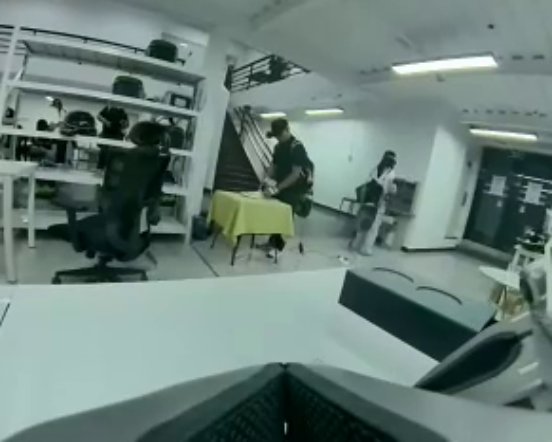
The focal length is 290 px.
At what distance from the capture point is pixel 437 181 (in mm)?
4839

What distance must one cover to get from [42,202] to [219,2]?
10.337 ft

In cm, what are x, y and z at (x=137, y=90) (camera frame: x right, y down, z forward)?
(-138.5, -131.3, 258.8)

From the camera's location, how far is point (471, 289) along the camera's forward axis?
3300 mm

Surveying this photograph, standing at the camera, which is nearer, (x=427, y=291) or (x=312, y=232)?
(x=427, y=291)

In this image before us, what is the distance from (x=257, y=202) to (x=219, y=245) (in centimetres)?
85.5

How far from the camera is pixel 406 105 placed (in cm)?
487.4

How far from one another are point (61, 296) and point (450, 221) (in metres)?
6.404

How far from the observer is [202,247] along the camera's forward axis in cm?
315.8

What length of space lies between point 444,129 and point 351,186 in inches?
83.16

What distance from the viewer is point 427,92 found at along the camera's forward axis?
4.348 m

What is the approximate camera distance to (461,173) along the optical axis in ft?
17.118

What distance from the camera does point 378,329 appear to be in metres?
0.444

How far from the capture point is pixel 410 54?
10.840ft

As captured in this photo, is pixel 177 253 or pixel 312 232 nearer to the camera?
pixel 177 253

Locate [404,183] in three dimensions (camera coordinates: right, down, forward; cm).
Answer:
(236.2, -70.9, 495.5)

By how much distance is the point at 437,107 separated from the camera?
14.658 ft

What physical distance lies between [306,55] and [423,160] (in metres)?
2.690

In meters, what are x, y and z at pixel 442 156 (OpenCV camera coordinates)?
(3.064, -1.208, 4.756)

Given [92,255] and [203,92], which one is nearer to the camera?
[92,255]

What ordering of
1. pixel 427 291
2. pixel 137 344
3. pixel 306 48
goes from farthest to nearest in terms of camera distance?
1. pixel 306 48
2. pixel 427 291
3. pixel 137 344

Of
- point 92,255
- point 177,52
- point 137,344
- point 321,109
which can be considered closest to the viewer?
point 137,344

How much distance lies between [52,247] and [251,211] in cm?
191.1
